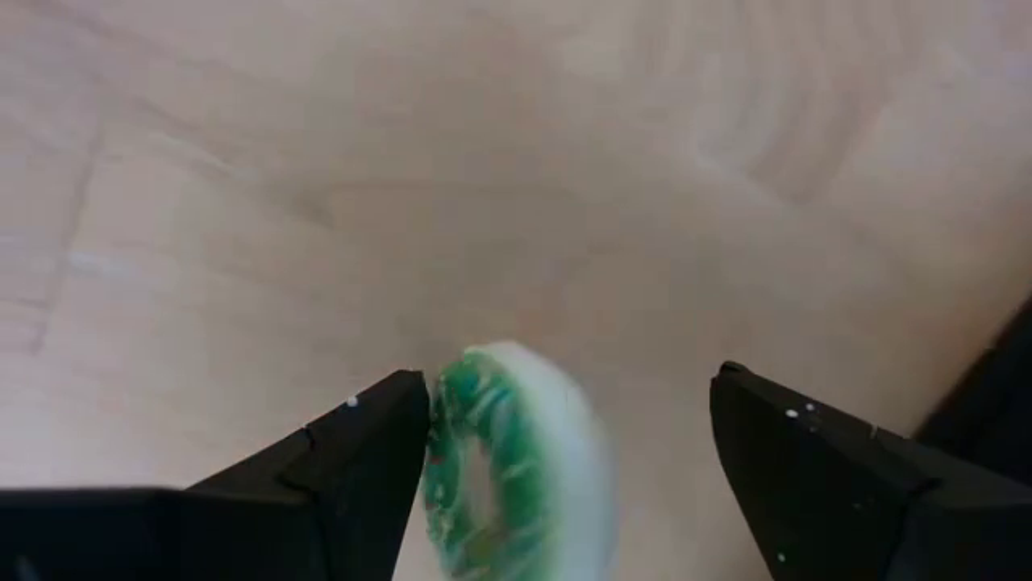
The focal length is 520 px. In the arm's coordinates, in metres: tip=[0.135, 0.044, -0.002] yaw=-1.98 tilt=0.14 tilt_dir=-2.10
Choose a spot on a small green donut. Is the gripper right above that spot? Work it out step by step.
Small green donut: pixel (503, 465)
Where the gripper would land: (565, 374)
Gap right in the picture ≈ -0.015 m
Gap up in the picture ≈ -0.005 m
Picture right, in the arm's axes = (cos(yaw), sin(yaw)) = (cos(-1.98), sin(-1.98)) = (-0.398, -0.917)
Picture up, in the arm's axes = (-sin(yaw), cos(yaw)) = (0.917, -0.398)
Move = gap right × picture right + gap up × picture up = -0.015 × (-0.398, -0.917) + (-0.005) × (0.917, -0.398) = (0.001, 0.016) m
Goal = tip + move = (0.135, 0.044) + (0.001, 0.016) = (0.136, 0.060) m
Length of the move = √(0.001² + 0.016²) = 0.016 m
Lined up (within 0.02 m)? 0.016 < 0.02, so yes
